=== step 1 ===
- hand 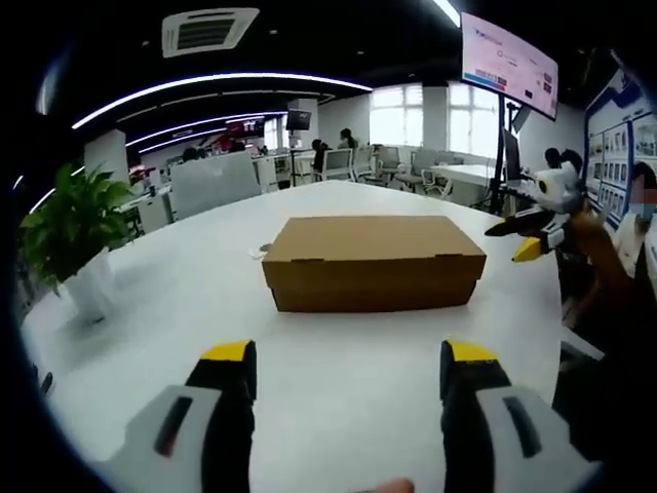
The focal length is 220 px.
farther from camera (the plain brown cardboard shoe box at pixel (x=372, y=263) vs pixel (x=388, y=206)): pixel (x=388, y=206)
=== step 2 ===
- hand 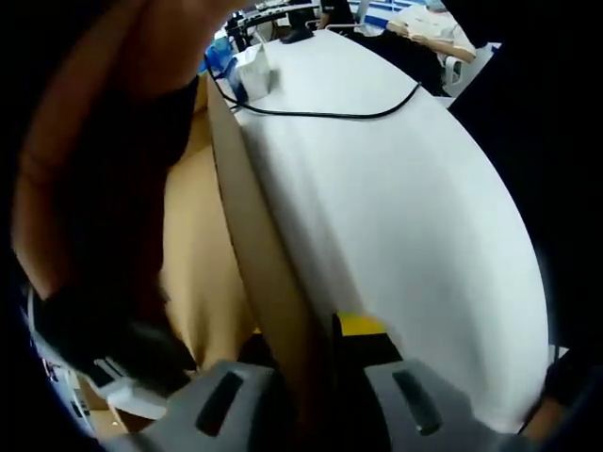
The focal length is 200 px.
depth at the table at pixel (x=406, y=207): 0.14 m
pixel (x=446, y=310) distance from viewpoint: 0.11 m
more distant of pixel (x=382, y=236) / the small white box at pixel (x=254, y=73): the small white box at pixel (x=254, y=73)
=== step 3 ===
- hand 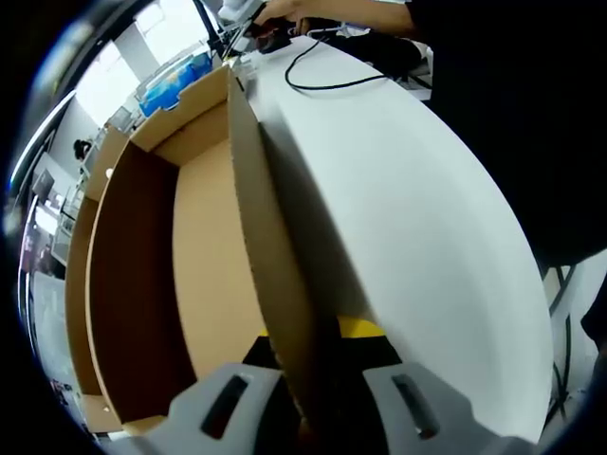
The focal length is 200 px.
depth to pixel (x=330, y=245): 0.15 m
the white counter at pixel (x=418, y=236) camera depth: 0.13 m
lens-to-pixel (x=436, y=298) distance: 0.12 m
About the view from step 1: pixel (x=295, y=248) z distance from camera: 0.29 m
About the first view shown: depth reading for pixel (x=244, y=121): 2.80 m
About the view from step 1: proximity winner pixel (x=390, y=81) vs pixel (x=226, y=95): pixel (x=226, y=95)
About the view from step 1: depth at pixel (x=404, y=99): 4.45 m
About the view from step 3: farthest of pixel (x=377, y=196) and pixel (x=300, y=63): pixel (x=300, y=63)
